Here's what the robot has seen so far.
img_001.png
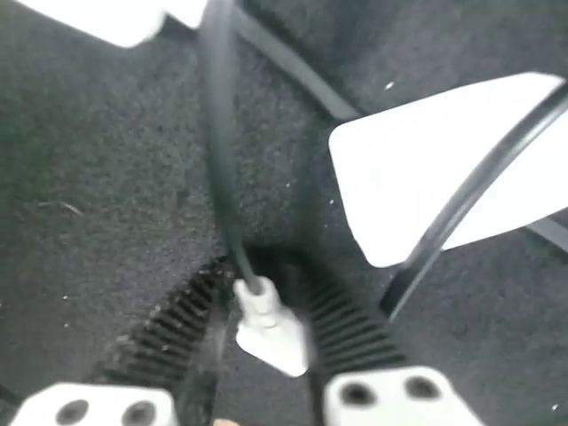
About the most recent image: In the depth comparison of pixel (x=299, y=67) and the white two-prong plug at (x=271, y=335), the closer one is pixel (x=299, y=67).
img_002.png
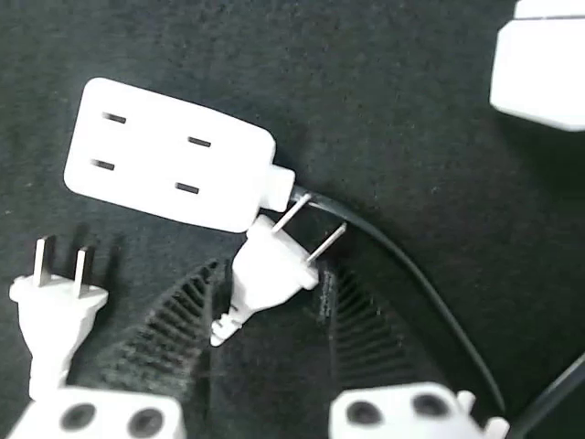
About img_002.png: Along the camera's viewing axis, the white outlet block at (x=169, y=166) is 10 cm out.
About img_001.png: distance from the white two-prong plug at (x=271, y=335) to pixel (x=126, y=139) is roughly 7 cm
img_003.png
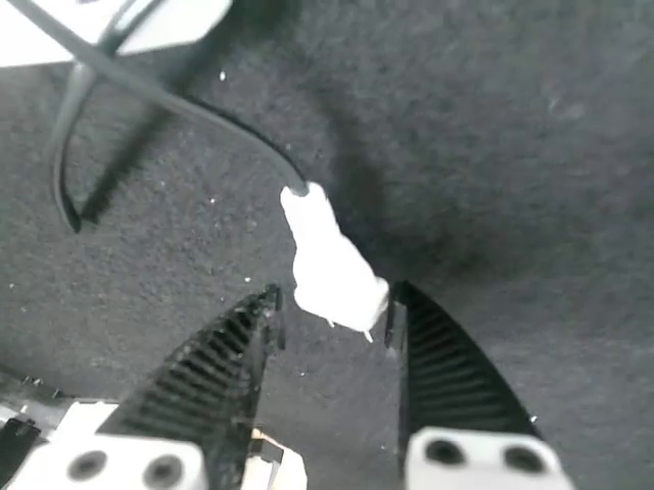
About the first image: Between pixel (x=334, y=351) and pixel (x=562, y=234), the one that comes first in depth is pixel (x=334, y=351).
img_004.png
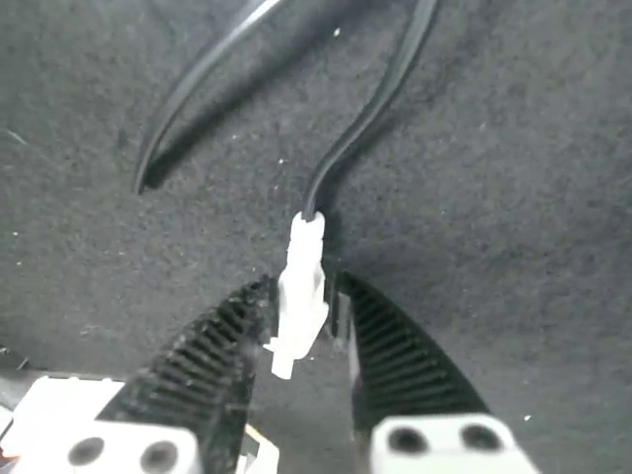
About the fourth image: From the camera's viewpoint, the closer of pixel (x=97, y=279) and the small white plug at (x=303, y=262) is the small white plug at (x=303, y=262).
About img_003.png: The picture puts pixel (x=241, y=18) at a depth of 9 cm.
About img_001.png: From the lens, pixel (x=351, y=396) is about 7 cm away.
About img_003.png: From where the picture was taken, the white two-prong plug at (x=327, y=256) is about 11 cm away.
